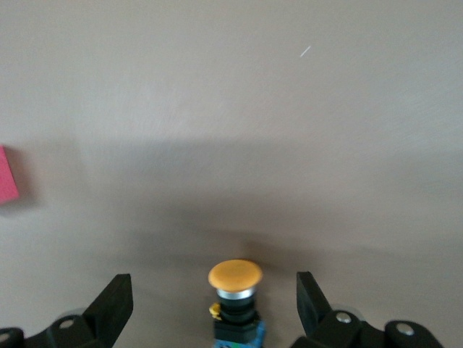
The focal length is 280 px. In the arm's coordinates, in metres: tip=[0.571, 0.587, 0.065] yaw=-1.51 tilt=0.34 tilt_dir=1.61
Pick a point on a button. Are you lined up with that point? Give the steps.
Button: pixel (236, 298)
Going straight down, the gripper lands at: (245, 241)
Offset right in the image ≈ 0.003 m
Offset up in the image ≈ -0.028 m
Image right, in the arm's axes = (cos(yaw), sin(yaw)) = (cos(-1.51), sin(-1.51)) = (0.061, -0.998)
Image up, in the arm's axes = (-sin(yaw), cos(yaw)) = (0.998, 0.061)
Move = offset right · image right + offset up · image up = 0.003 · (0.061, -0.998) + (-0.028) · (0.998, 0.061) = (-0.028, -0.005) m
Target = tip + move = (0.571, 0.587) + (-0.028, -0.005) = (0.543, 0.582) m
Length of the move = √((-0.028)² + (-0.005)²) = 0.028 m
Lined up (within 0.02 m)? 0.028 ≥ 0.02, so no
